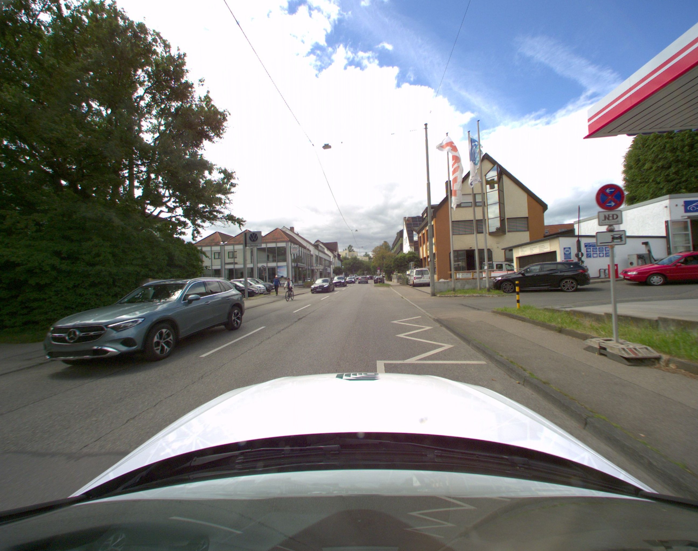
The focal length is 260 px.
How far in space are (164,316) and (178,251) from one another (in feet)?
22.9

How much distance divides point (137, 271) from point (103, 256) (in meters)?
1.06

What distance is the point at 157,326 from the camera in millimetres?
5205

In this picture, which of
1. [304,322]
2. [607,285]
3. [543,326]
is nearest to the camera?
[543,326]

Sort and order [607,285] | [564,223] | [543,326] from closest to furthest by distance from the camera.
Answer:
[543,326] → [607,285] → [564,223]

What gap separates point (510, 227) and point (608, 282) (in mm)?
14014

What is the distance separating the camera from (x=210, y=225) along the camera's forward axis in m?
14.9

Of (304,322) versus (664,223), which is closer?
(304,322)

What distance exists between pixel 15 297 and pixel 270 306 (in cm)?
906

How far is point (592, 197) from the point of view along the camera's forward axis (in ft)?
13.6

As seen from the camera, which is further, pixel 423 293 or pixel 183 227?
pixel 423 293

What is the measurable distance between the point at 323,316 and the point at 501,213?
24185 mm

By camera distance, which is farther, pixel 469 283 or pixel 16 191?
pixel 469 283

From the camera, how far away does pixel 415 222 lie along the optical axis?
49.2 meters

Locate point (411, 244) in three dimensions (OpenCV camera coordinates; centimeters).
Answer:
(996, -500, 4552)

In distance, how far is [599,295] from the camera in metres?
10.9

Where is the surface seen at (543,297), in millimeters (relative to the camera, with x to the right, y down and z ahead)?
(8502, 1048, 11710)

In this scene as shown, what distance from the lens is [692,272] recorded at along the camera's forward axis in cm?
1163

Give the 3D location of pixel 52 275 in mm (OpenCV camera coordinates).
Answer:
(-9150, 38, 7935)

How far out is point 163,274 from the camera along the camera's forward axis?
11127 mm

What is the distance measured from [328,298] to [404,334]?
11.9 metres

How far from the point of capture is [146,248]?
10.5m

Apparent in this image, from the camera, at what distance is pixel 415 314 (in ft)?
32.7
